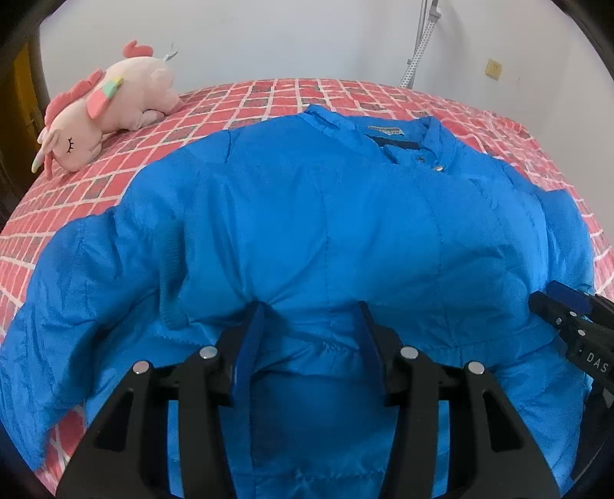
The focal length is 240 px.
How far is the bright blue padded jacket at (x=345, y=215) from me, looking through this camera? [inches] No need to be exact.
Answer: 5 inches
How far is point (x=481, y=318) from me, looking through this camera? [inches] No need to be exact.
Answer: 4 inches
How far is point (x=335, y=410) from me, looking through this camera? [inches] No need to be exact.
Answer: 4 inches
How far is the red checked cover at (x=269, y=96) from me, looking through this camera? [inches] No need to be exact.
Answer: 13 inches
How far is point (x=259, y=150) from me, looking through this camera? [inches] No need to be exact.
Answer: 7 inches
How far is point (x=373, y=422) from me, looking through this camera? [inches] No need to be exact.
Answer: 3 inches
